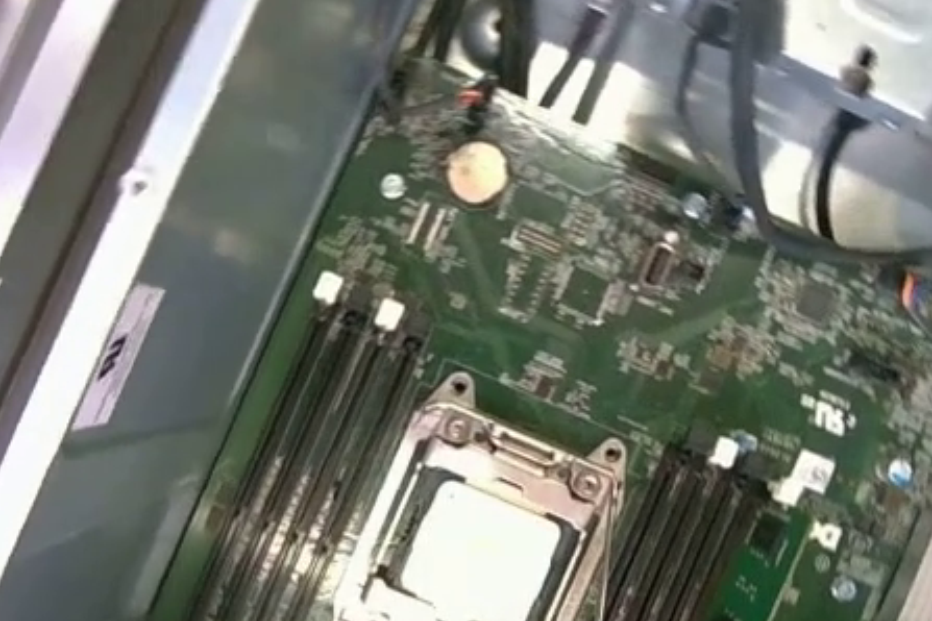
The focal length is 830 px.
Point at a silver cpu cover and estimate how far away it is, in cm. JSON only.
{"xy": [480, 553], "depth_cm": 26.6}
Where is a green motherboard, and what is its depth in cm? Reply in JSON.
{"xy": [549, 274], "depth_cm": 27.6}
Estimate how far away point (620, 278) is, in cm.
27.7
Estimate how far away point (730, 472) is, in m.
0.270
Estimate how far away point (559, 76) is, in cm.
28.8
